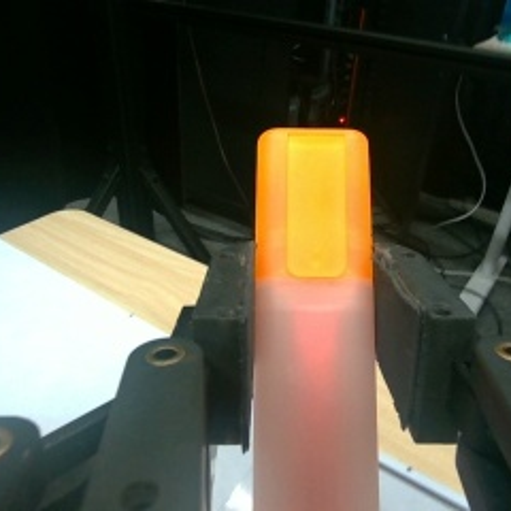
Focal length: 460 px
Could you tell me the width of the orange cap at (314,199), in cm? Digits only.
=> 2.3
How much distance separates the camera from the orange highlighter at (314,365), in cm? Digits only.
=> 8.6
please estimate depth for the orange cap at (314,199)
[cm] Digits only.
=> 9.5
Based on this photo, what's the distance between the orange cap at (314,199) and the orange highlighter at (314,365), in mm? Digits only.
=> 33
